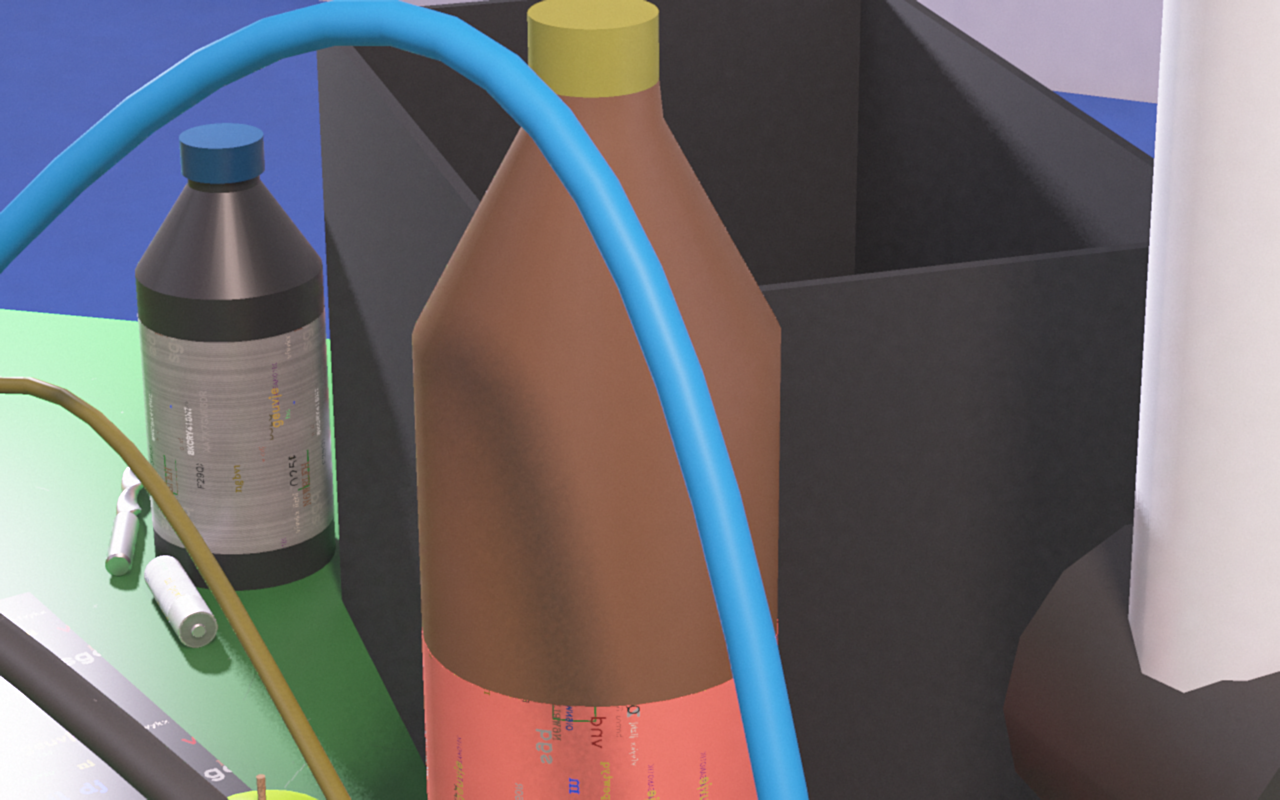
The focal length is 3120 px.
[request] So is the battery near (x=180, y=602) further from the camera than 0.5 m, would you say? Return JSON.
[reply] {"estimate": true}
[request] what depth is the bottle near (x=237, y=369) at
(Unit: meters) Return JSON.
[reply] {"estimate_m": 1.114}
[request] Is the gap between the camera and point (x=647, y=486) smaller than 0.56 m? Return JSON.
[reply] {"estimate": false}
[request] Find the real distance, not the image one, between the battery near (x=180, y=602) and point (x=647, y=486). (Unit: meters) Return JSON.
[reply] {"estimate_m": 0.430}
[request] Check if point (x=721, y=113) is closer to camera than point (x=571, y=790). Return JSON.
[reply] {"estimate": false}
